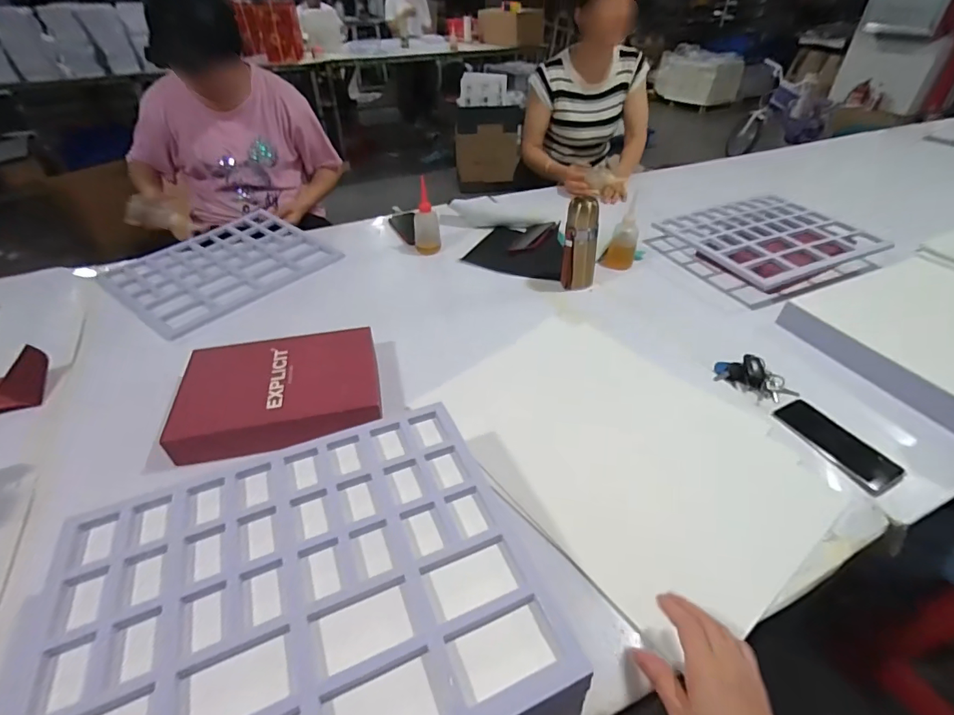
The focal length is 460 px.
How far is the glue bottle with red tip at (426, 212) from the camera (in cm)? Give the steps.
Edges: (423, 175), (427, 255)
Physical size ~ 20.0 cm
Apparent size = sqrt((427 - 423)**2 + (255 - 175)**2) = 80 px
Distance = focal length * physical size / apparent size = 460 * 20.0 / 80 = 115.0 cm
